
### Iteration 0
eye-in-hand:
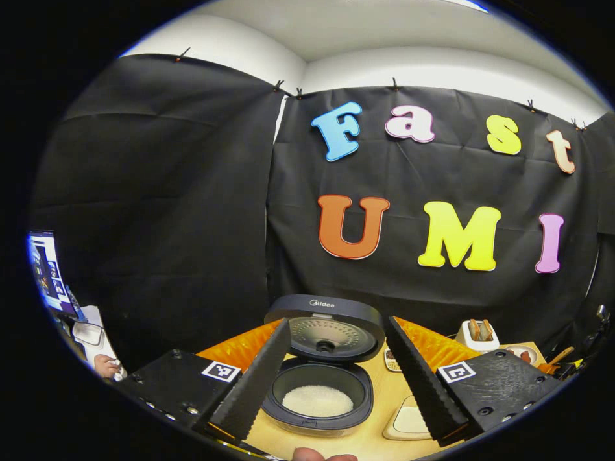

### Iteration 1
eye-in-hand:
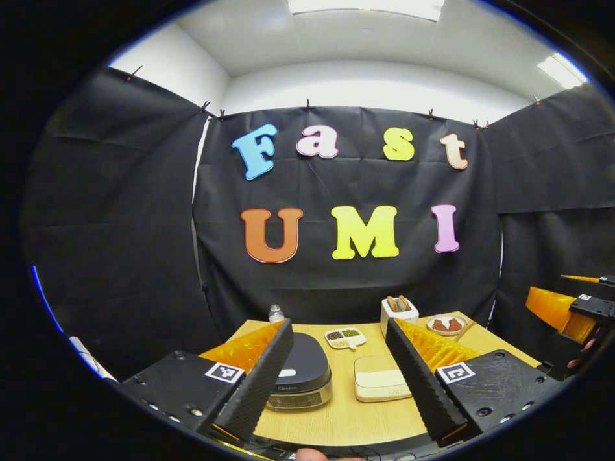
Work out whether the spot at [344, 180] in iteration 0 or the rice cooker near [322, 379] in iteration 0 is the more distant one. the spot at [344, 180] in iteration 0
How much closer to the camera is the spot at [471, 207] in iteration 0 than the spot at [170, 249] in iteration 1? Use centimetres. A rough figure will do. 22 centimeters
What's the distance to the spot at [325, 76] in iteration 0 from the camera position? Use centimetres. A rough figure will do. about 91 centimeters
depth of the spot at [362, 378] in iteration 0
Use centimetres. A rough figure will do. about 28 centimeters
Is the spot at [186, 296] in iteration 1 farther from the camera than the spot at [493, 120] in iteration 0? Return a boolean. true
